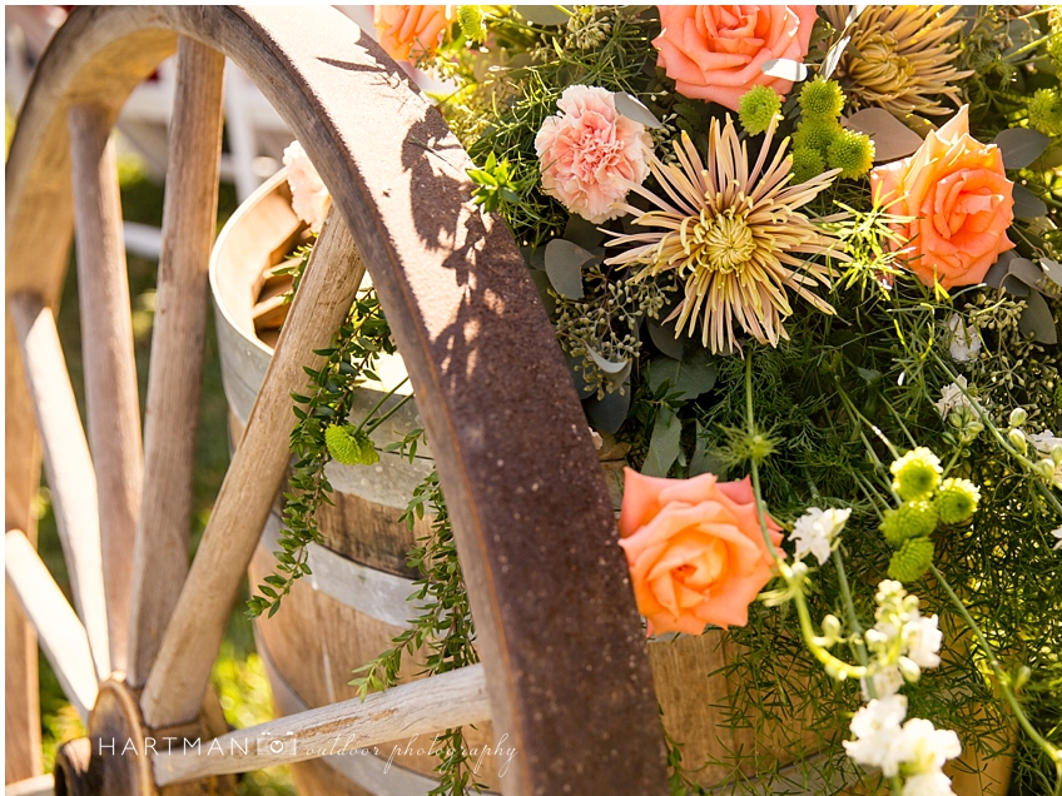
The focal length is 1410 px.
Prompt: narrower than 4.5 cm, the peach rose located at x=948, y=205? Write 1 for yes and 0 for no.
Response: 0

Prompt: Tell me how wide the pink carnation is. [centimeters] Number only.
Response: 6.5

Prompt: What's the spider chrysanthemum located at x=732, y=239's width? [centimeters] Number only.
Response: 10.3

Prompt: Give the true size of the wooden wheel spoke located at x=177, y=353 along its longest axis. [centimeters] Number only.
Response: 40.5

